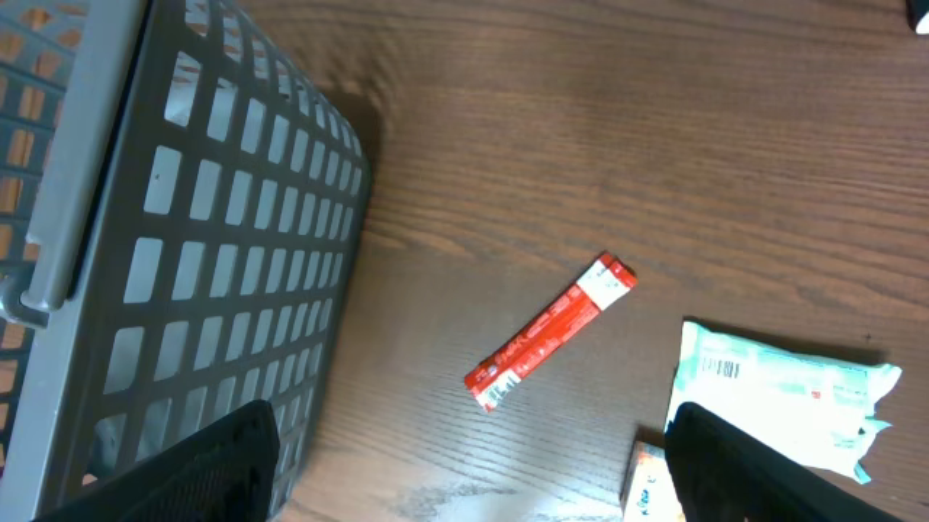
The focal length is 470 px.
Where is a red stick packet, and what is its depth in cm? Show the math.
Pixel: (604, 283)
Edges: (475, 396), (623, 266)
Apparent size = √((623 - 475)² + (396 - 266)²) = 197 px
Physical size ≈ 15.8 cm
Distance = focal length × physical size / apparent size = 470 × 15.8 / 197 = 37.7 cm
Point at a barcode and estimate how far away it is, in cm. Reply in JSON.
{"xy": [717, 367], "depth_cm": 33.4}
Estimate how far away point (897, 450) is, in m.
0.32
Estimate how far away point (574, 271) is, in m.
0.38
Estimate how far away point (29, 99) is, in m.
0.33
